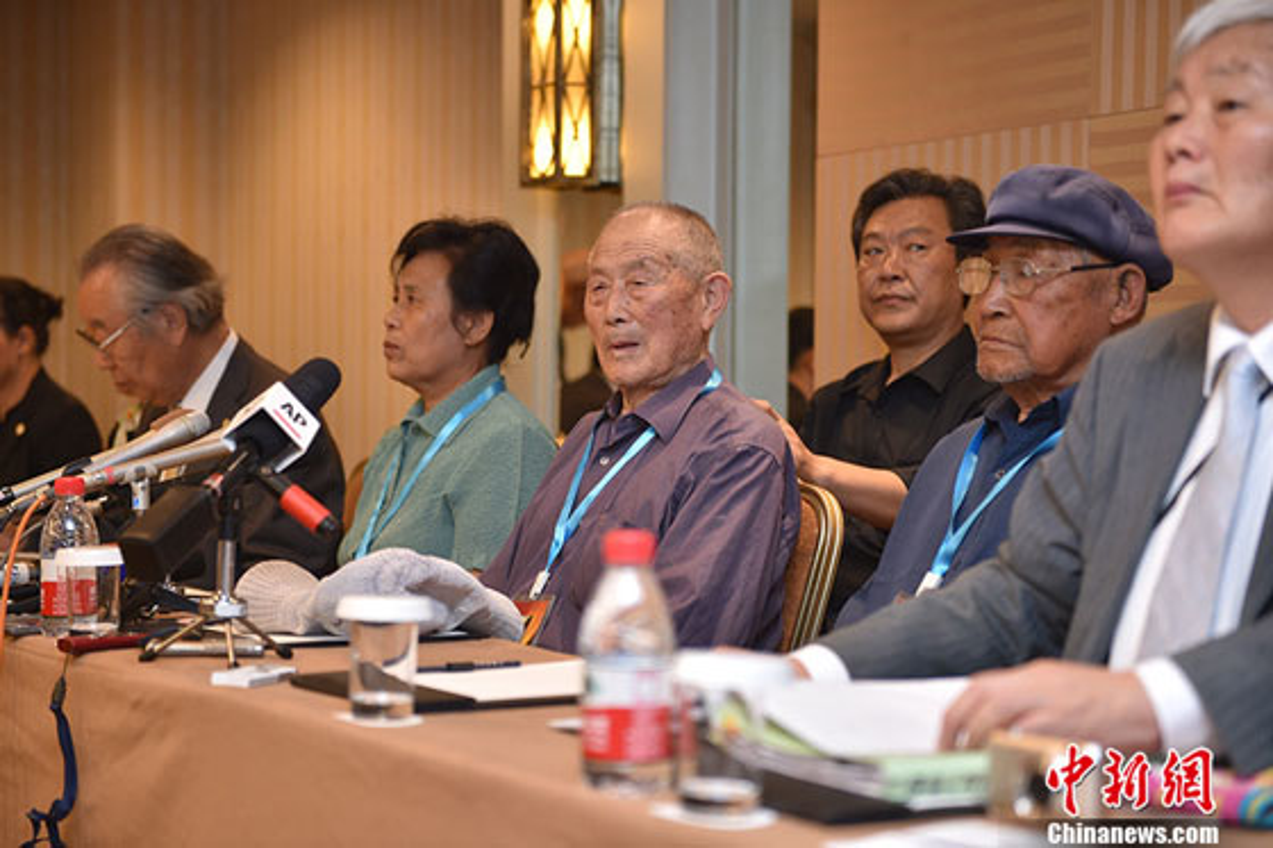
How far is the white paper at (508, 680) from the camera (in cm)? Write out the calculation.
Opposite edges: (417, 685), (582, 669)
Physical size parallel to the image plane ≈ 20.4 cm
Size in pixels = √((582 − 417)² + (685 − 669)²) = 166 px
Focal length ≈ 1480 px
Distance from the camera = focal length × physical size / size in pixels = 1480 × 20.4 / 166 = 181.9 cm
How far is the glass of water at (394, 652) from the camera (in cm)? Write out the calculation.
Opposite edges: (387, 595), (387, 725)
Physical size parallel to the image plane ≈ 14.1 cm
Size in pixels = 725 − 595 = 130 px
Distance from the camera = focal length × physical size / size in pixels = 1480 × 14.1 / 130 = 160.5 cm
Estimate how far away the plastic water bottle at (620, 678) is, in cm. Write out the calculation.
Opposite edges: (626, 529), (626, 793)
Physical size parallel to the image plane ≈ 21.1 cm
Size in pixels = 793 − 529 = 264 px
Distance from the camera = focal length × physical size / size in pixels = 1480 × 21.1 / 264 = 118.3 cm
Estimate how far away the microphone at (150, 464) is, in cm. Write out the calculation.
Opposite edges: (85, 489), (233, 440)
Physical size parallel to the image plane ≈ 23.0 cm
Size in pixels = √((233 − 85)² + (489 − 440)²) = 156 px
Distance from the camera = focal length × physical size / size in pixels = 1480 × 23.0 / 156 = 218.2 cm
